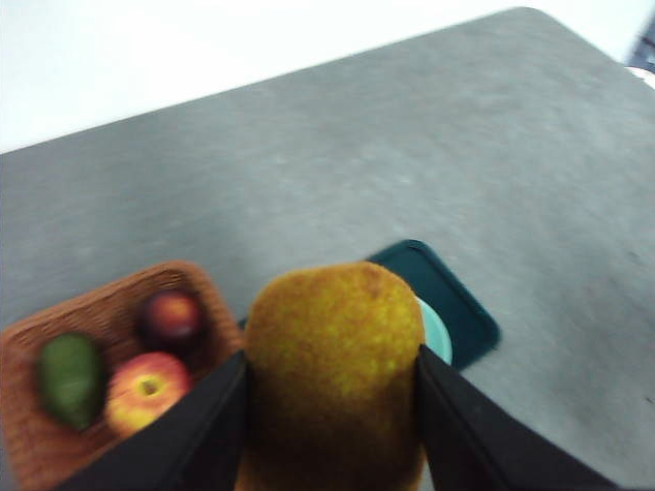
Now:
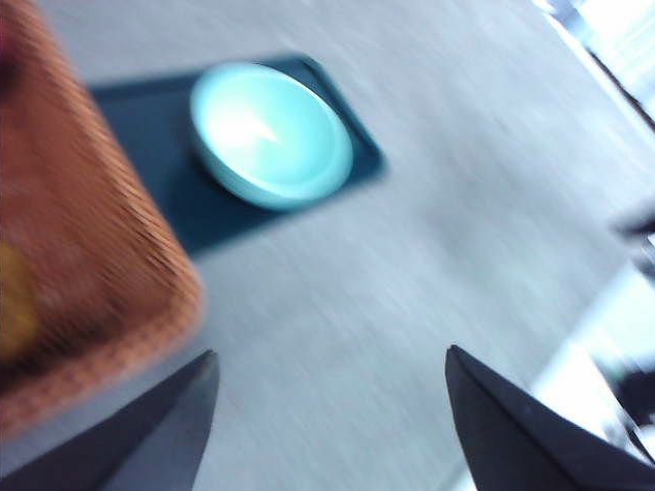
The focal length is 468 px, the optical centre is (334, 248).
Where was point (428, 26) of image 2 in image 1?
[534, 165]
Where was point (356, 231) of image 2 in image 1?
hidden
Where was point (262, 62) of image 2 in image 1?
[376, 259]
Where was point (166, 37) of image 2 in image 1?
[299, 259]
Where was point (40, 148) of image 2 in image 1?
hidden
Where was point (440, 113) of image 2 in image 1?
[556, 258]
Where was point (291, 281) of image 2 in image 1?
hidden
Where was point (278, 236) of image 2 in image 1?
hidden
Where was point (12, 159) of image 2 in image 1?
hidden
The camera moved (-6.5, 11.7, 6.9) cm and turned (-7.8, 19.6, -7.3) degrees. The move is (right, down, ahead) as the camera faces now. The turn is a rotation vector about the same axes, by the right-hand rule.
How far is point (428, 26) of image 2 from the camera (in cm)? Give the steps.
Same point in image 1: (534, 165)
Lens distortion: small
With the camera's turn undone = (534, 165) rotated by (7.8, -19.6, 7.3) degrees = (378, 122)
Parallax in y = 122 − 26 = 96 px
Pixels from centre = 122 − 248 = -126 px
Depth = (focal length × move down − pixels from centre × move ahead) / parallax = (468 × 11.7 − (-126) × 6.9) / 96 = (5475.6 − (-869.4)) / 96 = 6345 / 96 = 66.1 cm
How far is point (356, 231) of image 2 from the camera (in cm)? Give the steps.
Same point in image 1: hidden, so can't triangulate
Estimated depth ≈ 43.3 cm
